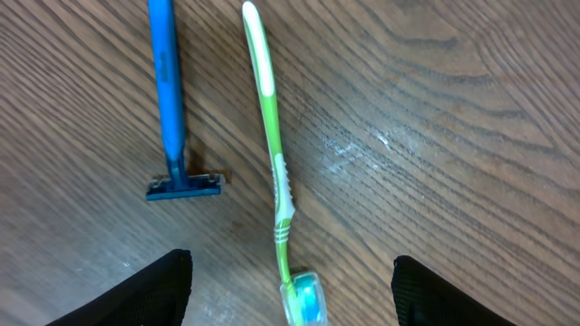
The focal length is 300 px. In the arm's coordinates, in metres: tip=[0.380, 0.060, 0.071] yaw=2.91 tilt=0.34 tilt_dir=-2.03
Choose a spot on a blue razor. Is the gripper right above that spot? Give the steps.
Blue razor: at (178, 186)
Spot straight below the gripper: (279, 209)
Error right in the image ≈ -0.054 m
Error up in the image ≈ 0.014 m
Image right, in the arm's axes = (cos(yaw), sin(yaw)) = (cos(2.91), sin(2.91)) = (-0.973, 0.230)
Image up, in the arm's axes = (-sin(yaw), cos(yaw)) = (-0.230, -0.973)
Move = error right · image right + error up · image up = -0.054 · (-0.973, 0.230) + 0.014 · (-0.230, -0.973) = (0.049, -0.026) m
New position = tip + move = (0.380, 0.060) + (0.049, -0.026) = (0.429, 0.034) m
Distance to move = √(0.049² + (-0.026)²) = 0.055 m
Lined up (within 0.02 m)? 0.055 ≥ 0.02, so no
